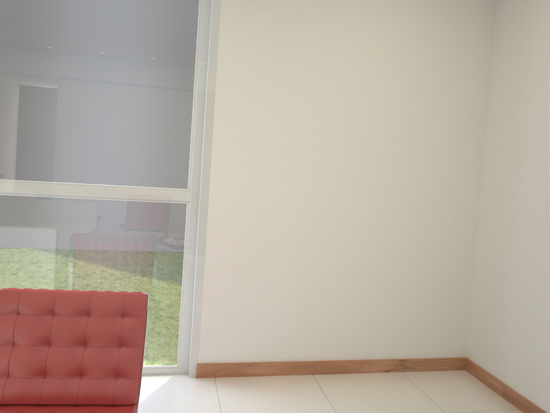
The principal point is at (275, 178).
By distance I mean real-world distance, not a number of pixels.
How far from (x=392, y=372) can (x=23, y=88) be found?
127 inches

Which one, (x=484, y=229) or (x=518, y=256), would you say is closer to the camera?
(x=518, y=256)

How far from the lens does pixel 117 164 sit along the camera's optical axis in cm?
314

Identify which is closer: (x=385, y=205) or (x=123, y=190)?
(x=123, y=190)

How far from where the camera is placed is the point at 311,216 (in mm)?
3364

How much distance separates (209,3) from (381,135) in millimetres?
1510

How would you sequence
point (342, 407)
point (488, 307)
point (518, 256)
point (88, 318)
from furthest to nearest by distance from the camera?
point (488, 307)
point (518, 256)
point (342, 407)
point (88, 318)

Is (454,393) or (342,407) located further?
(454,393)

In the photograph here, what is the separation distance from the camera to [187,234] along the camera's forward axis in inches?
128

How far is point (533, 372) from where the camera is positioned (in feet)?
9.87

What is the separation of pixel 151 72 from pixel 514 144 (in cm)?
253

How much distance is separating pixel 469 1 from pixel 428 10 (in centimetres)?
34

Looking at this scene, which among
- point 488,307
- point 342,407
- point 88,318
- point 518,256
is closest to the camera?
point 88,318

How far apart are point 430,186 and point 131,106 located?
221 cm

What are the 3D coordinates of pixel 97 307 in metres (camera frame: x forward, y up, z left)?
(2.28, -0.62, 0.85)

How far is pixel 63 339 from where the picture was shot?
2.24 metres

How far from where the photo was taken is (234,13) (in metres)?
3.18

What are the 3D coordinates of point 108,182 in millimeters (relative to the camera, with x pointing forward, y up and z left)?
(3129, -24, 1097)

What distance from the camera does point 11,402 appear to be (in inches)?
84.3

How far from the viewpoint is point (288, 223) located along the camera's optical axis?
10.9 feet

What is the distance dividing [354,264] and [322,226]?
1.24 ft

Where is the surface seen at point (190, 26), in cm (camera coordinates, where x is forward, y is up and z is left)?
(319, 102, 57)

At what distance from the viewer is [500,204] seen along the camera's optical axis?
3406 millimetres
